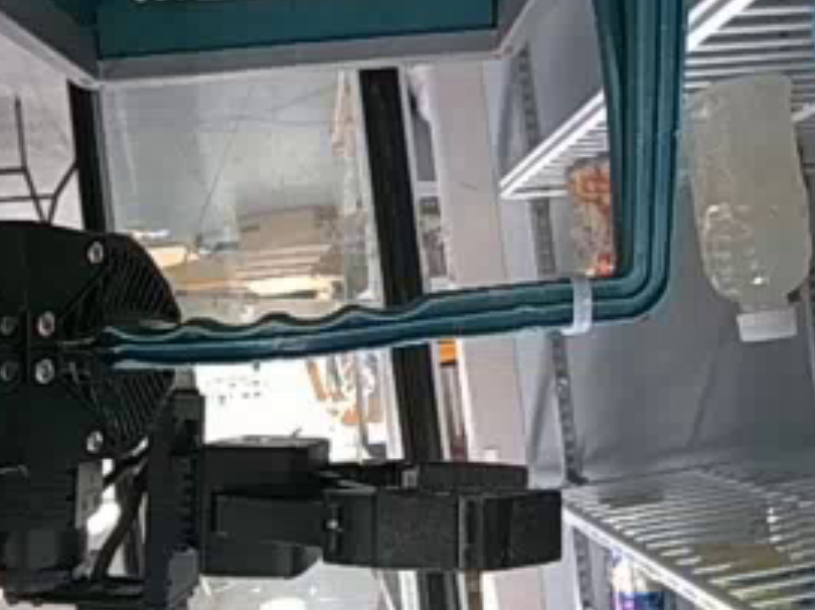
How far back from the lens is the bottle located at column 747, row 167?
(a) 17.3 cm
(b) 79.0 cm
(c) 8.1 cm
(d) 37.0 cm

(d)

